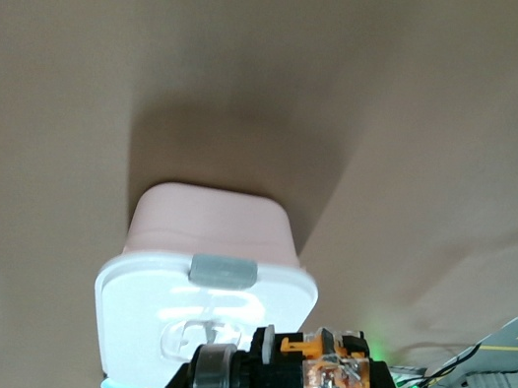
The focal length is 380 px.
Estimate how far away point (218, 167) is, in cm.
46.7
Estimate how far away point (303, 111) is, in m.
0.422
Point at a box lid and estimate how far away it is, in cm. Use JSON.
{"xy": [164, 304], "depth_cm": 40.5}
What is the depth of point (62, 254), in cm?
55.0
